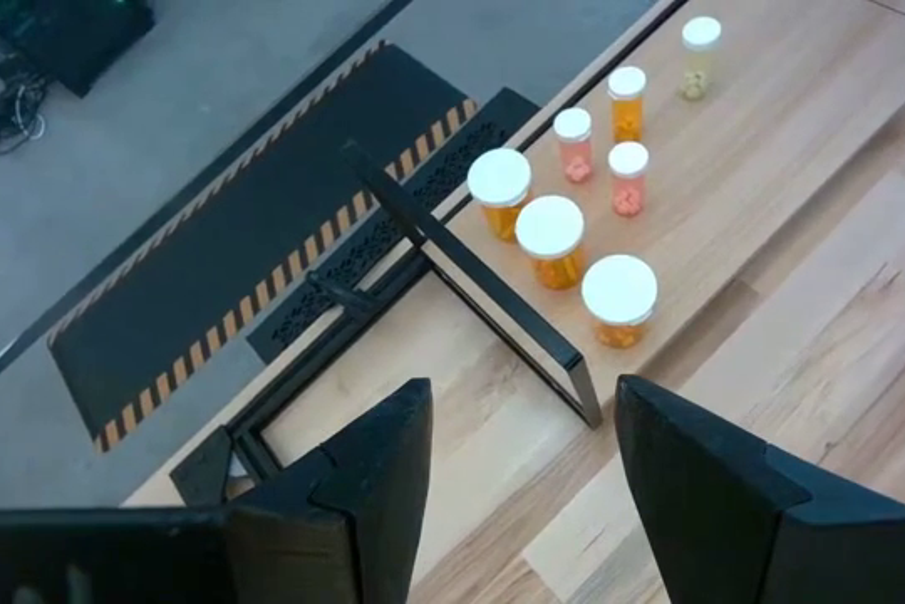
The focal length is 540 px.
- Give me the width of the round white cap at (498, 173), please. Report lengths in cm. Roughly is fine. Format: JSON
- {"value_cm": 4}
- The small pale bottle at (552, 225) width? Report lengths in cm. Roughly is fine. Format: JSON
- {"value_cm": 4}
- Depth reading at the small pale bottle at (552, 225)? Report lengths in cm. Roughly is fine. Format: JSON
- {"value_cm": 36}
